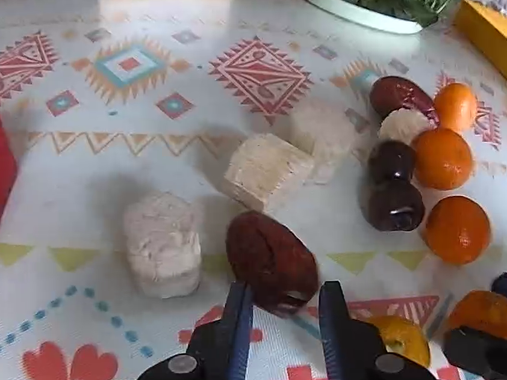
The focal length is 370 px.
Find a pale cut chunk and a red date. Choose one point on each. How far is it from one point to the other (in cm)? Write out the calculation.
Pale cut chunk: pixel (163, 243), depth ≈ 11.4 cm
Red date: pixel (270, 253), depth ≈ 13.4 cm
Difference in the image plane ≈ 3.4 cm
Depth difference = 13.4 − 11.4 = 2.0 cm
Straight-line distance = √(difference in the image plane² + depth difference²) = √(3.4² + 2.0²) = 3.9 cm
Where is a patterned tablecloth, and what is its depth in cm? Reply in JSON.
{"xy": [143, 73], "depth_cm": 21.8}
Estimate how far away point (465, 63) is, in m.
0.367
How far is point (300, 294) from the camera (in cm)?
13.0
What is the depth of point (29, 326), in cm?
10.9
